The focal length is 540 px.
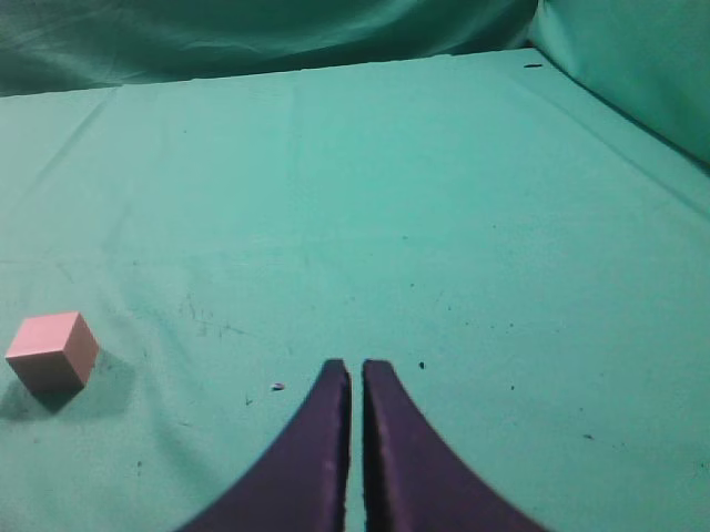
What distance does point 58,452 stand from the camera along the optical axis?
27.1 cm

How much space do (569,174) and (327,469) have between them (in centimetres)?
39.8

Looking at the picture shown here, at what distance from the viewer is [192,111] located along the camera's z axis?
0.596 metres

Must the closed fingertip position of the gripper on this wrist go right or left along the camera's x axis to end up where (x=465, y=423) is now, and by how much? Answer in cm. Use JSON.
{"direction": "right", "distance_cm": 5.3}

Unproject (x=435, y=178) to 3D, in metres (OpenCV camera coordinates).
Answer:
(0.063, -0.054, 0.439)

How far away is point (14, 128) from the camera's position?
604 millimetres

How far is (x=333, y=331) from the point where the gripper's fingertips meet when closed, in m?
0.198

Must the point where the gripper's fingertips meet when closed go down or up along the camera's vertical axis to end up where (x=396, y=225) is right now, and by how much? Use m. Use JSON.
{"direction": "up", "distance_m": 0.040}

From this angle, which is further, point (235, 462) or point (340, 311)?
point (340, 311)

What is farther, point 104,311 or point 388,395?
point 104,311

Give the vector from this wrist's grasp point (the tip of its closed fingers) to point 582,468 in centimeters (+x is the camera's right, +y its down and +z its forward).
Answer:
(9.9, 7.1, 11.8)

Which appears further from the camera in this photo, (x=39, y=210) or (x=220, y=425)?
(x=39, y=210)

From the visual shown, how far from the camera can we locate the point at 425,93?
1.882 ft

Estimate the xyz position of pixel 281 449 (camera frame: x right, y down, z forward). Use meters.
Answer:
(-0.011, 0.030, 0.080)

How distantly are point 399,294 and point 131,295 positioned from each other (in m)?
0.177

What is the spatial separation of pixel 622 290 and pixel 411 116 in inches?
11.09

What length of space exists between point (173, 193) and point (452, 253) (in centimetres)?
24.4

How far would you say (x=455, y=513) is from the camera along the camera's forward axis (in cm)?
6.5

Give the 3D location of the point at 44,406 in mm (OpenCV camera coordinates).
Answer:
(-168, 86, 296)

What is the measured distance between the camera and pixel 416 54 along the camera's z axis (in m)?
0.676

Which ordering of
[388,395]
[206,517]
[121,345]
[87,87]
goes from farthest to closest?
[87,87]
[121,345]
[388,395]
[206,517]

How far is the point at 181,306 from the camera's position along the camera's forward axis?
13.70 inches

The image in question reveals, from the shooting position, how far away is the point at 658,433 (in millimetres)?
248

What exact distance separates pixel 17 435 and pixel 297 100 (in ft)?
1.369

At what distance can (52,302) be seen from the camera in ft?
1.192

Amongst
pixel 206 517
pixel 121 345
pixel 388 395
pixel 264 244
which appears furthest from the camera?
pixel 264 244

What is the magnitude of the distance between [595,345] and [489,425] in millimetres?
78
